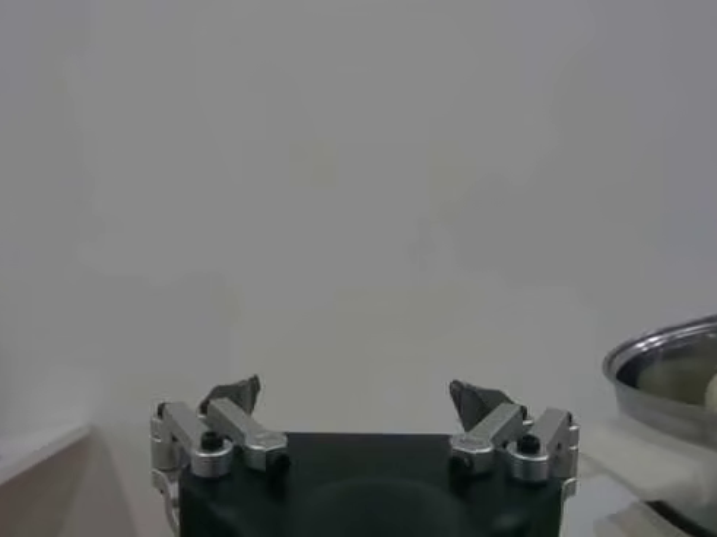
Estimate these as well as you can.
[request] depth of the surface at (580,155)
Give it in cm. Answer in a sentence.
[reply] Measured from the camera, the surface at (580,155) is 63.4 centimetres away.
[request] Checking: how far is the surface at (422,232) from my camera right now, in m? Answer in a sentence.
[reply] The depth of the surface at (422,232) is 0.640 metres.
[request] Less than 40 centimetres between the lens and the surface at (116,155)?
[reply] No
